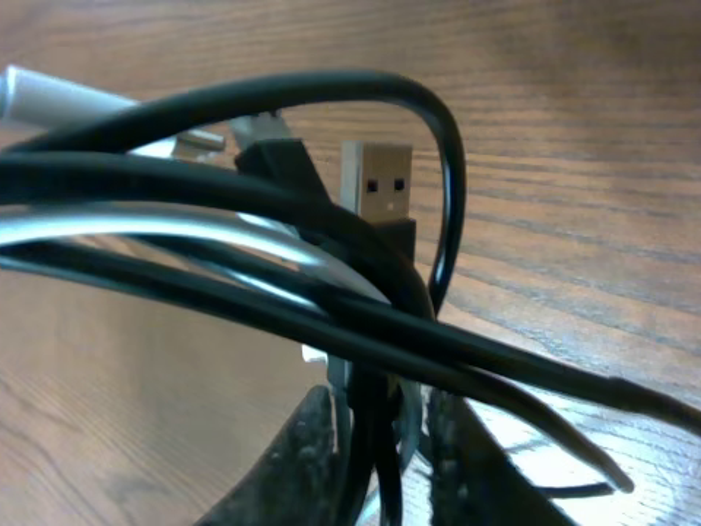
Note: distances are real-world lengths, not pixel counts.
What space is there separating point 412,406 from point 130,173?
0.070 metres

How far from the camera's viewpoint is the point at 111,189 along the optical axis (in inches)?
2.68

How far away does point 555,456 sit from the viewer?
210 millimetres

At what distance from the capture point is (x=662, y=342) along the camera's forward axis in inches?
7.27

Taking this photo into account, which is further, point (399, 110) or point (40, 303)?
point (40, 303)

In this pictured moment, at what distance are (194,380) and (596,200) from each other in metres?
0.304

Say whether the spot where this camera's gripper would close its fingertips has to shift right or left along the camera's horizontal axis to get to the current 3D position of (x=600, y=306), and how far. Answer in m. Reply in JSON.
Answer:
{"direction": "right", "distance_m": 0.103}

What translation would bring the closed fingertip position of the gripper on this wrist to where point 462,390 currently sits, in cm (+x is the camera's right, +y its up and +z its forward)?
(1.7, 1.1, -0.8)

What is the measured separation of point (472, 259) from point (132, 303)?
1.019ft

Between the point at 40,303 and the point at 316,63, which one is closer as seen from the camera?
the point at 316,63

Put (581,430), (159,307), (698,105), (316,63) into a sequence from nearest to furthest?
(698,105)
(581,430)
(316,63)
(159,307)

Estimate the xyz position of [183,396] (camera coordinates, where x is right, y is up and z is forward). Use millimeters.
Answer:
(-130, -105, 377)

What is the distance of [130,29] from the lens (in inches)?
16.03

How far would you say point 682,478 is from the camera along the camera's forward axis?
7.15 inches

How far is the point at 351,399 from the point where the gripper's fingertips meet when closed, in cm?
0.8

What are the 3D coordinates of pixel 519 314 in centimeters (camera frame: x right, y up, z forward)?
(7.9, -2.4, 21.9)

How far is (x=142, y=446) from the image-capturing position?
16.25 inches

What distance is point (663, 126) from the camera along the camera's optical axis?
0.598 feet

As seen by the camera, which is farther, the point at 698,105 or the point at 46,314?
the point at 46,314

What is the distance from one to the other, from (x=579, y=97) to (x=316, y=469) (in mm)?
197

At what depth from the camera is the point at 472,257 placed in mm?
232

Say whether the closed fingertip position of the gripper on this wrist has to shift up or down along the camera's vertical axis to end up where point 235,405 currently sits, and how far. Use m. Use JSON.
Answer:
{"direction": "down", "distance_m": 0.066}

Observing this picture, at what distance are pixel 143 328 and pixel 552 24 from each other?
1.209 feet

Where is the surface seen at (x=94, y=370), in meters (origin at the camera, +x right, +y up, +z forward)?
(-0.243, -0.102, 0.459)

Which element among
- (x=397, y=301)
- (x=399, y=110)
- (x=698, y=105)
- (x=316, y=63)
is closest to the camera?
(x=397, y=301)

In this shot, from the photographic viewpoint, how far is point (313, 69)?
11.40 inches

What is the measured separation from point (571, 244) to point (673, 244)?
3.9cm
